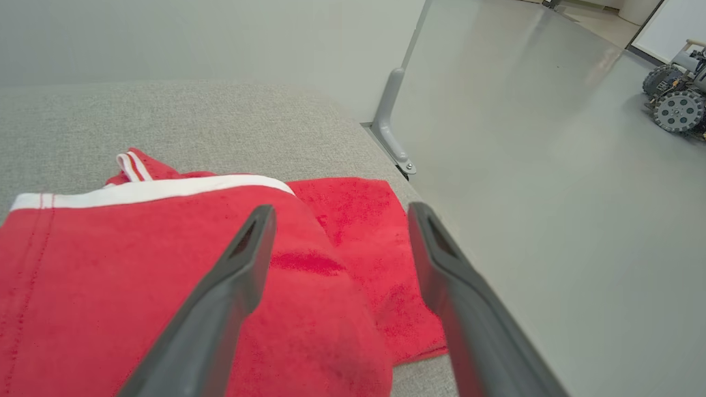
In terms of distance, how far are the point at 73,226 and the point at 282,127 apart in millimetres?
224

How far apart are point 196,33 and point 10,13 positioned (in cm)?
26.1

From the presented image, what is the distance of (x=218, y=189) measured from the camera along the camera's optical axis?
18.8cm

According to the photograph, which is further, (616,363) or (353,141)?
(616,363)

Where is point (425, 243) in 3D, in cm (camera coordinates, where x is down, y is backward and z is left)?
(1.2, -9.1, -1.9)

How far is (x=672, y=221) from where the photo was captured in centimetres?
123.3

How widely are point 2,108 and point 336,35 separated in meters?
0.579

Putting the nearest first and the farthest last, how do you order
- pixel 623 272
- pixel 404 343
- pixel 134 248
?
1. pixel 134 248
2. pixel 404 343
3. pixel 623 272

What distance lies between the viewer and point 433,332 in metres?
0.213

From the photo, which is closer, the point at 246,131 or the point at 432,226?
the point at 432,226

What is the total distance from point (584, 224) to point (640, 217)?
268 mm

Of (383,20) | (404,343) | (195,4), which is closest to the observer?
(404,343)

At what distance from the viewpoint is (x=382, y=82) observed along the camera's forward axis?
2.776ft

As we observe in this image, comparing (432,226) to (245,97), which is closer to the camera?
(432,226)

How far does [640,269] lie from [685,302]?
132 mm

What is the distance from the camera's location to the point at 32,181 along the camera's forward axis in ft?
0.685

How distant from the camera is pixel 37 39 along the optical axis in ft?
1.508

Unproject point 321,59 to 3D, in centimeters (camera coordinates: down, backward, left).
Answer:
(-30.1, -71.9, 6.8)

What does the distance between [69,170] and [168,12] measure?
0.427 m

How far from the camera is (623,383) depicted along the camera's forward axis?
0.792 metres

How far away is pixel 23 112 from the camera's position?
0.255 m

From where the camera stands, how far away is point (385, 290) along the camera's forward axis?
0.707 feet

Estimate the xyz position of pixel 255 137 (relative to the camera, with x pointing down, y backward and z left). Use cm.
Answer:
(-5.8, -31.6, 9.3)
